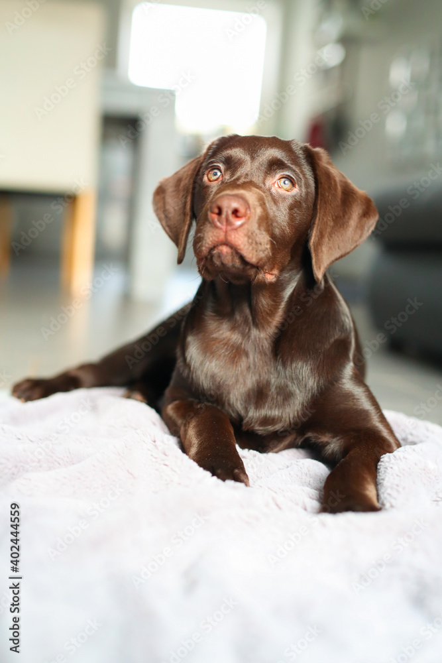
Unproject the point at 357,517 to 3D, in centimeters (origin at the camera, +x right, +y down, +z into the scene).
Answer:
(24, 33, 104)

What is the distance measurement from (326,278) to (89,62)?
4946 mm

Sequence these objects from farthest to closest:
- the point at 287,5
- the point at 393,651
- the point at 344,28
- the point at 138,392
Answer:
1. the point at 287,5
2. the point at 344,28
3. the point at 138,392
4. the point at 393,651

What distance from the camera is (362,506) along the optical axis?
1109mm

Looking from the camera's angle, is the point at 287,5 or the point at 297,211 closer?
the point at 297,211

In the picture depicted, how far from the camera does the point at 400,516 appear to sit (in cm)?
105

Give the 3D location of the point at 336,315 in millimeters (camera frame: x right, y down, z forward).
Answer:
(317, -44, 1604)

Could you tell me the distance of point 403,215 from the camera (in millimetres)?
3395

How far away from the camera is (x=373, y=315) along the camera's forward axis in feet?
13.1

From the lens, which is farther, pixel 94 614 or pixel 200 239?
pixel 200 239

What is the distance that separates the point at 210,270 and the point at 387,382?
1.68 metres

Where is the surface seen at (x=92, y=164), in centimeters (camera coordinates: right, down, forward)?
(-127, -164, 579)

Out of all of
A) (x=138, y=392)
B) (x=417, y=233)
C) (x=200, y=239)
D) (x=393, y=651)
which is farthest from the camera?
(x=417, y=233)

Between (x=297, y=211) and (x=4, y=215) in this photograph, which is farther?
(x=4, y=215)

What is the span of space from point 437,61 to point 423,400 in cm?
514

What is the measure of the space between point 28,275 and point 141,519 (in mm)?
6150

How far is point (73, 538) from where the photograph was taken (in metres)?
1.04

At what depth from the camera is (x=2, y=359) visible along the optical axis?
111 inches

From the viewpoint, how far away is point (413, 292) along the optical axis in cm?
333

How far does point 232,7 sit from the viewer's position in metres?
11.5

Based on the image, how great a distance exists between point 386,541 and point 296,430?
51 centimetres

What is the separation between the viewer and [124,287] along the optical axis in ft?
21.6

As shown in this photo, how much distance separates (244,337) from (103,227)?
352 inches
